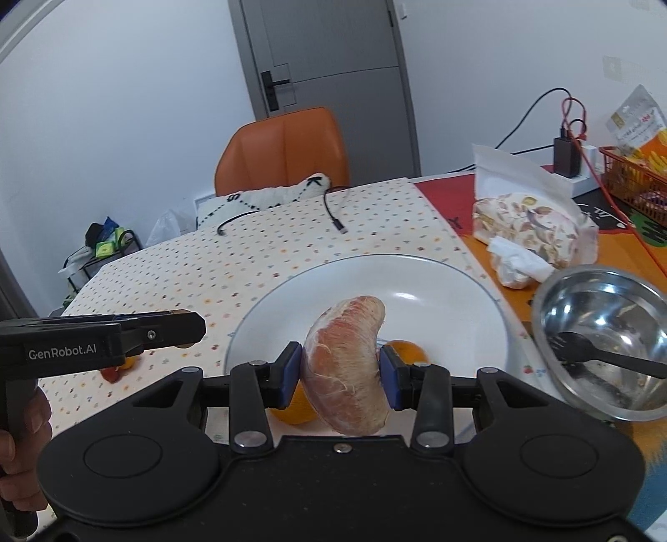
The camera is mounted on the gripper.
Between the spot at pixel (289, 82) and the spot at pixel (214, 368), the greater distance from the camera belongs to the spot at pixel (289, 82).
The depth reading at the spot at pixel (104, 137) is 1.36m.
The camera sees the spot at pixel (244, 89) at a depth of 1.43m.
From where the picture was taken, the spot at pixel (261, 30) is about 1.24m away.
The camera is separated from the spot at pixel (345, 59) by 1.41m.
